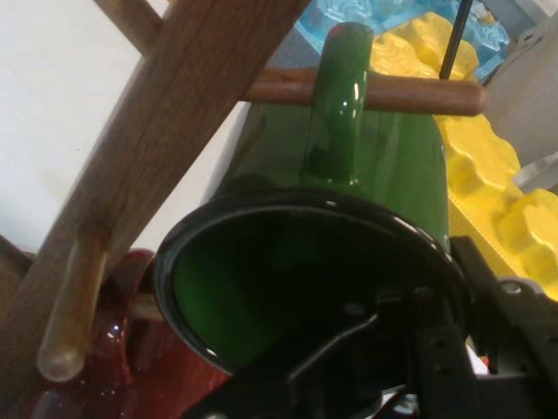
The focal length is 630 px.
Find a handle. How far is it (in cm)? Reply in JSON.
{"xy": [336, 116], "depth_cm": 14.3}
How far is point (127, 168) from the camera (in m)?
0.170
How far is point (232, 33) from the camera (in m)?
0.137
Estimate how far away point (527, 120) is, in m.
0.945
